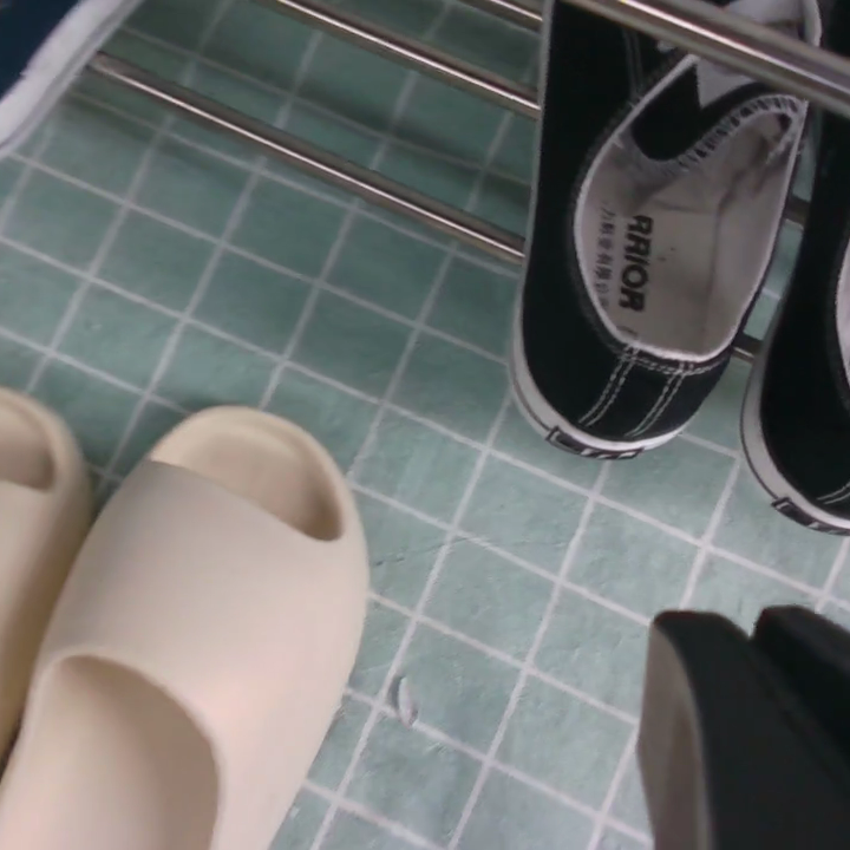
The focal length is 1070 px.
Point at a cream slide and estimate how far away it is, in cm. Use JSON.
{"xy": [198, 651], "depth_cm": 36.5}
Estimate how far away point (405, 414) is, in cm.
46.1
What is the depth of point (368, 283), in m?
0.476
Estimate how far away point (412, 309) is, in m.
0.472
